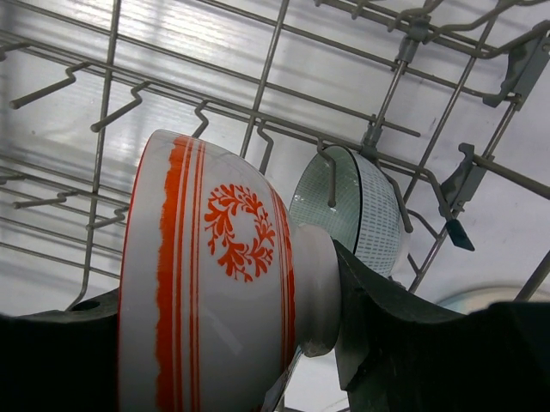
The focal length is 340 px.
Input: Please report the distance between the lens and the spot at pixel (x=529, y=63). Give it in cm.
Output: Close to 18.7 centimeters.
Input: Please report the distance between the lens and the spot at pixel (x=435, y=49). Give it in cm.
Output: Close to 26.0 centimeters.
Input: Please report the distance between the lens and the spot at pixel (x=311, y=302). Give it in cm.
Output: Close to 10.0 centimeters.
Input: Please report the distance between the lens and the spot at pixel (x=340, y=114). Give it in cm.
Output: Close to 28.0 centimeters.
Input: Please report the distance between the lens and the spot at pixel (x=84, y=64). Give it in cm.
Output: Close to 25.0 centimeters.
Input: Please report the distance between the lens and the spot at pixel (x=413, y=248). Give it in cm.
Output: Close to 31.6 centimeters.
